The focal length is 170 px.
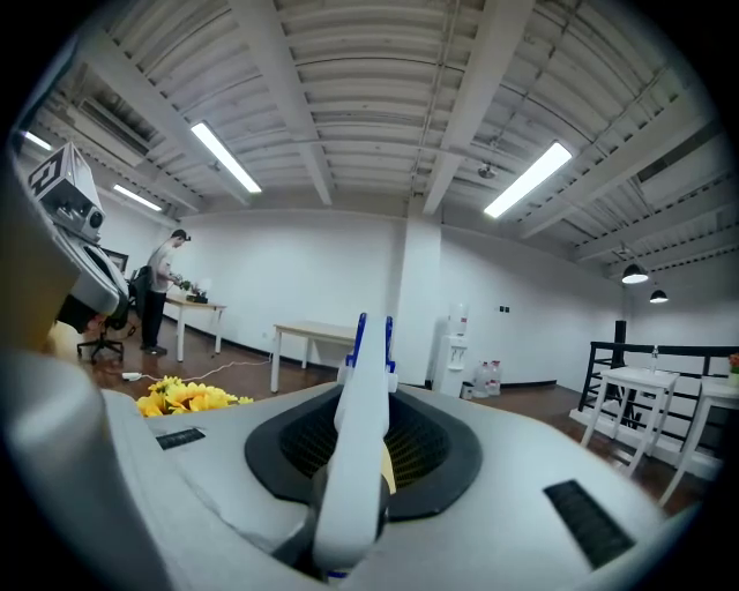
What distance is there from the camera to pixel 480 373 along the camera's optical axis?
7.812 feet

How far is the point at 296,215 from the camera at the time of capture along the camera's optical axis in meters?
2.919

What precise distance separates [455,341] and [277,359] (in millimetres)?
2300

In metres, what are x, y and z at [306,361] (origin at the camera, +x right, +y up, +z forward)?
(-1.061, -1.143, 2.716)

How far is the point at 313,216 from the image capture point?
114.19 inches

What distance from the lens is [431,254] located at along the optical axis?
259.5 cm

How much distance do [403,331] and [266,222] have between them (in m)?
3.199

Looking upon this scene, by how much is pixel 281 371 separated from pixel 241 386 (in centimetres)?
72.7

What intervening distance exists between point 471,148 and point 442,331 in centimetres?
264.0

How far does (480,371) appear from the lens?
239.4 cm

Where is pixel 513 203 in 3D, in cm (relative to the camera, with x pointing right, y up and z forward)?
(165.0, 103.8, 154.0)

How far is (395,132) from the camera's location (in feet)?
5.224

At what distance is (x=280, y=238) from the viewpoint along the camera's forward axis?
289.4 cm

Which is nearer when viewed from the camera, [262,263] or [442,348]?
[442,348]

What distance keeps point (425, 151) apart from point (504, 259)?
2319 mm

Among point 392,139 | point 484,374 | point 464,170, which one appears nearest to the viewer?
point 392,139

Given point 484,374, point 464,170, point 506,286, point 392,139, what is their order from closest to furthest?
1. point 392,139
2. point 464,170
3. point 484,374
4. point 506,286

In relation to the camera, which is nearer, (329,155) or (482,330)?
(329,155)

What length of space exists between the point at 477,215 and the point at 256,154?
386.4cm

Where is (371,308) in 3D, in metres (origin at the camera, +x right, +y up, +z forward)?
(0.020, -0.239, 2.735)

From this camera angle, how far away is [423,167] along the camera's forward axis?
2.069 m

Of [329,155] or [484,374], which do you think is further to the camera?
[484,374]

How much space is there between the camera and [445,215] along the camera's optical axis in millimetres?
2789
